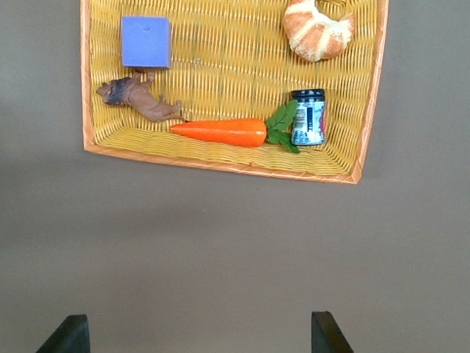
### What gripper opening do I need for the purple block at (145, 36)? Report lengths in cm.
6.4 centimetres

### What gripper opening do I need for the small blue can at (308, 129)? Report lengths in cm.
4.0 centimetres

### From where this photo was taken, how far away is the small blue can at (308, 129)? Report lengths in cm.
53.8 centimetres

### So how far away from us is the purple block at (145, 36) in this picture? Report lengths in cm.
49.6 centimetres

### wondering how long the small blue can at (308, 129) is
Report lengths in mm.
78 millimetres

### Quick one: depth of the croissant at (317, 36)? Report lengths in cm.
50.8 centimetres

